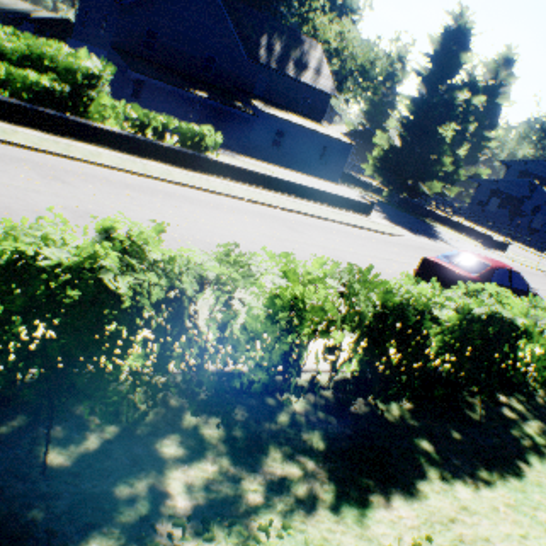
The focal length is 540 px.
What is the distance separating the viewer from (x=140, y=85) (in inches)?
1588

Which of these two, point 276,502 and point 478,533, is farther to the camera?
point 478,533

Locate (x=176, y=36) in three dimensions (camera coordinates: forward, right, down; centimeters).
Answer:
(3983, -709, -1747)

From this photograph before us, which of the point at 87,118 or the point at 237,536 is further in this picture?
the point at 87,118

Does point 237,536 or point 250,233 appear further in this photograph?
point 250,233

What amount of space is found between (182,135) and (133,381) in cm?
1886

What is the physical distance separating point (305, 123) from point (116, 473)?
4203cm

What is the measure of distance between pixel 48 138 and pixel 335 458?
15727 mm

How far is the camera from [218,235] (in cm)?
1404

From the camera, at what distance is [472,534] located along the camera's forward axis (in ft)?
18.7

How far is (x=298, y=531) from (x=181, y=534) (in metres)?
1.09

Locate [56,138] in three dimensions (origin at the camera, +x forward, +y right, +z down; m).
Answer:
(18.57, -7.32, -4.60)

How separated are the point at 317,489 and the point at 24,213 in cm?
781

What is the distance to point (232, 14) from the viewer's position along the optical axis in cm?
4469

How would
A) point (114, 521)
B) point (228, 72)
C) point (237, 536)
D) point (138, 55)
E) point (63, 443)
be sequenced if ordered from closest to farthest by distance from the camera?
point (114, 521), point (237, 536), point (63, 443), point (138, 55), point (228, 72)

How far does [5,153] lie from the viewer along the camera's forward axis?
47.2 feet

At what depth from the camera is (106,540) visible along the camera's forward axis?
4101mm

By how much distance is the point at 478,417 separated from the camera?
8.71 metres

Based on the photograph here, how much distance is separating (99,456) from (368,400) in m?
4.18

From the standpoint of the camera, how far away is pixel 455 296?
8.56m

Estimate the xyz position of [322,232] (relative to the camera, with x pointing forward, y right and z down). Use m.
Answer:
(20.07, 1.85, -1.54)

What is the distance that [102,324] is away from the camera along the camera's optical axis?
4.78 metres

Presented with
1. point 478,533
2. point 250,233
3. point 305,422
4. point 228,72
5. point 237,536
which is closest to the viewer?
point 237,536
